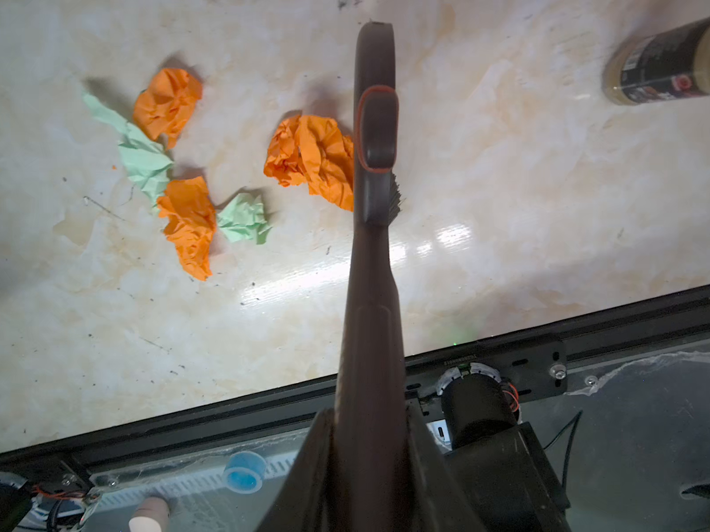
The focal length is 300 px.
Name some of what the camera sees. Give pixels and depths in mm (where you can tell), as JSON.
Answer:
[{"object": "dark bottle", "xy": [673, 74], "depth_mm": 155}, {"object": "dark brown brush", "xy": [372, 258]}]

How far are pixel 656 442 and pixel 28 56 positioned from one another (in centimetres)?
68.9

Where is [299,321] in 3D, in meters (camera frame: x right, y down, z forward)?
(-0.056, 0.052, 0.307)

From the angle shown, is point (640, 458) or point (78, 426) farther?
point (78, 426)

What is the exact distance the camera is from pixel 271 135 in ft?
0.77

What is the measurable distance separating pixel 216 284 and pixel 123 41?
0.19m

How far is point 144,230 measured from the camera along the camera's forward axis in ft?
0.91

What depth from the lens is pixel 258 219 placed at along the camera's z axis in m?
0.25

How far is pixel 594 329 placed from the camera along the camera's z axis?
290mm

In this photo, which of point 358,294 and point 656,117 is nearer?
point 358,294

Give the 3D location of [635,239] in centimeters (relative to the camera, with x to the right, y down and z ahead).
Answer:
(24.6, -2.2, 25.0)

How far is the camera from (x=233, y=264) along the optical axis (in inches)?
11.24

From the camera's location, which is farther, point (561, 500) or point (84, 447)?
point (84, 447)

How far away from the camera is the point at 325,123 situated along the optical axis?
0.715 feet

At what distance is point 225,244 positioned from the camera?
278 mm

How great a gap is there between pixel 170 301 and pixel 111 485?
30.1 centimetres

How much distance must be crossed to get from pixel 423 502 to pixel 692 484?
550mm

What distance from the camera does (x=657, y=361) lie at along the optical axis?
0.29m
